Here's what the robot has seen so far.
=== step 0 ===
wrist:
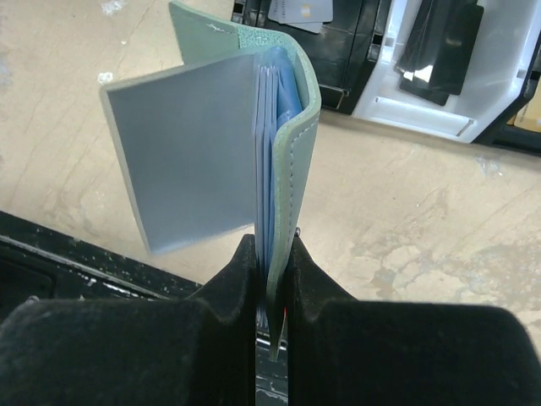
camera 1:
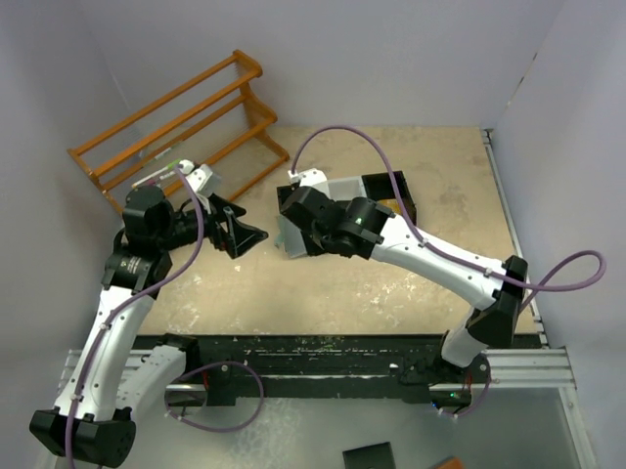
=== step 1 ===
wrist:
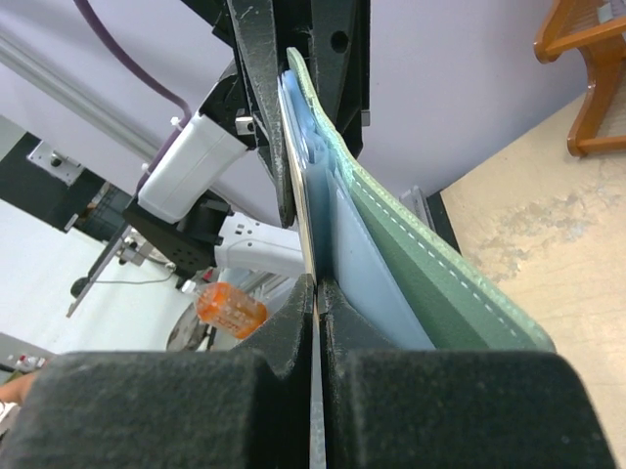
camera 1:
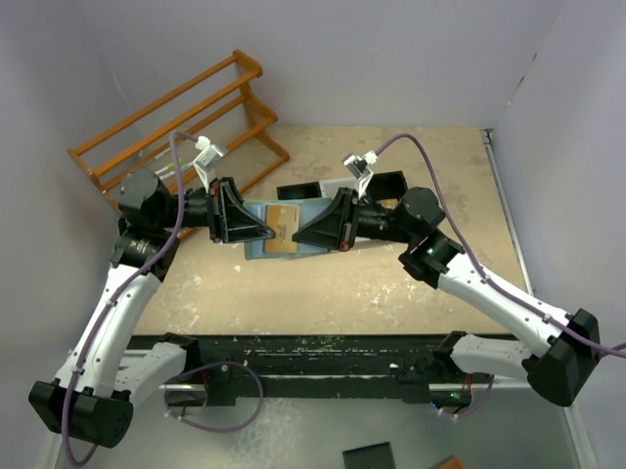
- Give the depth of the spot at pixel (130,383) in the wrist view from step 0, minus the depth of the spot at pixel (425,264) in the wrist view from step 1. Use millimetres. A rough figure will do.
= -68
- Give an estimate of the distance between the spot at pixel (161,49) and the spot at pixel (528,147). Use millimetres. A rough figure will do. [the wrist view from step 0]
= 378
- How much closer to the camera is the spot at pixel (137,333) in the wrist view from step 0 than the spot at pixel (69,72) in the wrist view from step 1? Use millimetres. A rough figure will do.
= 601
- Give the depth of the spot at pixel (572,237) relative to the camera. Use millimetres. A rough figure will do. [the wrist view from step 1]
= 479
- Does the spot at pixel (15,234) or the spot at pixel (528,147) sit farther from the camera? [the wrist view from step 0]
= spot at pixel (15,234)
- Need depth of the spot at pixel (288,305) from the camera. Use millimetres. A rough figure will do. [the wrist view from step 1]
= 108
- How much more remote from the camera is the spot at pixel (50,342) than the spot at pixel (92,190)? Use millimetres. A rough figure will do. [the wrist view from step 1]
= 1253
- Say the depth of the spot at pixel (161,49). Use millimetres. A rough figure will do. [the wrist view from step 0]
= 337
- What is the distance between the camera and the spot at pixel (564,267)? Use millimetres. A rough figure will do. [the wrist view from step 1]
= 466
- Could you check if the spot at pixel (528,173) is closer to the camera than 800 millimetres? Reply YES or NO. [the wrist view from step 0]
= YES.
